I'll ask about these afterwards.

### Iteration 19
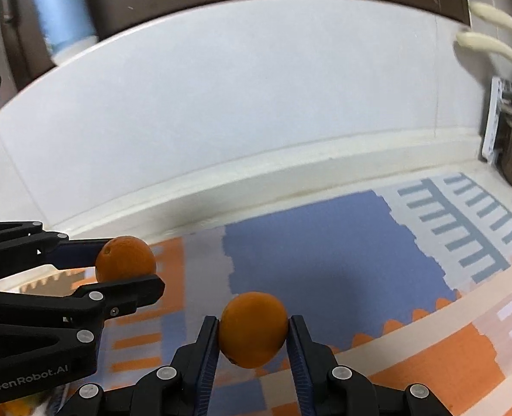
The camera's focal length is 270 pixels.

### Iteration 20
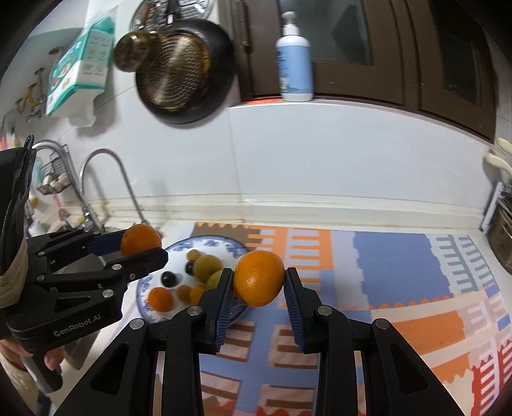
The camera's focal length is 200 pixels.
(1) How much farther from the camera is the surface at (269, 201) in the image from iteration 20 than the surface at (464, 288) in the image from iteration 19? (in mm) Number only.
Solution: 243
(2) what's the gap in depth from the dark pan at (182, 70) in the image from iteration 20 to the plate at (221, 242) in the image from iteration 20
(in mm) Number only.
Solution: 130
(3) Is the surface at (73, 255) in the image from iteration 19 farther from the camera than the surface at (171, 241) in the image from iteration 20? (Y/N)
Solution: N
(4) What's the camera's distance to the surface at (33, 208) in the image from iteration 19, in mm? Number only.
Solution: 271
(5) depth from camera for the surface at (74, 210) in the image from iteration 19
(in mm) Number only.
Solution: 292
